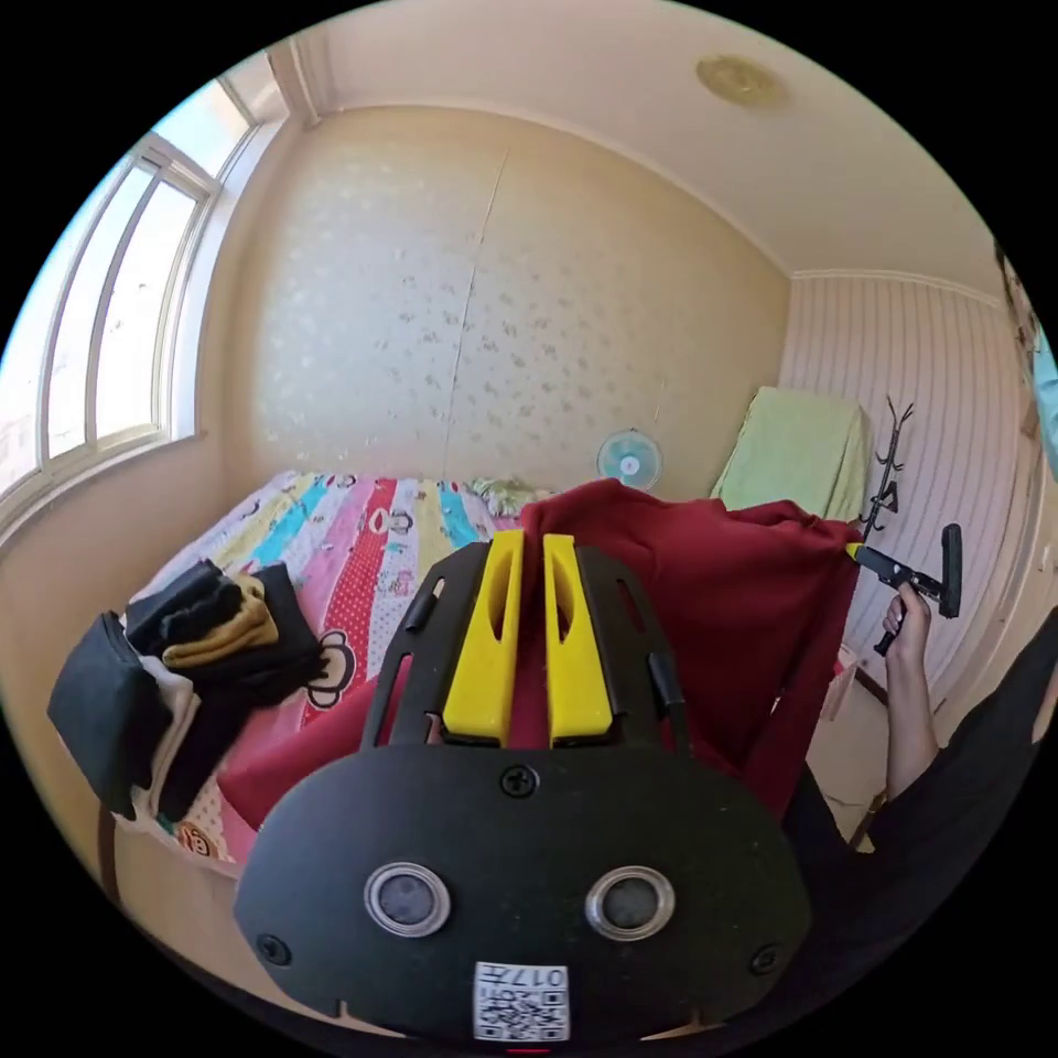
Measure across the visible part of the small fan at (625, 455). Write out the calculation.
Actual size ~ 36.4 cm
Edges: (601, 447), (661, 468)
Size in the image = sqrt((661 - 601)**2 + (468 - 447)**2) = 64 px
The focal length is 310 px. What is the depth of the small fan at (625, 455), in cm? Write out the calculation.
Distance = focal length * actual size / size in the image = 310 * 36.4 / 64 = 176.3 cm
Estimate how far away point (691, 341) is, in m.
1.734
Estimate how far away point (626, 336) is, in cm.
165.6
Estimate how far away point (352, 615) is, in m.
0.686
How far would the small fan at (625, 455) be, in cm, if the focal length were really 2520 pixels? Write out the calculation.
Distance = focal length * actual size / size in the image = 2520 * 36.4 / 64 = 1433.2 cm
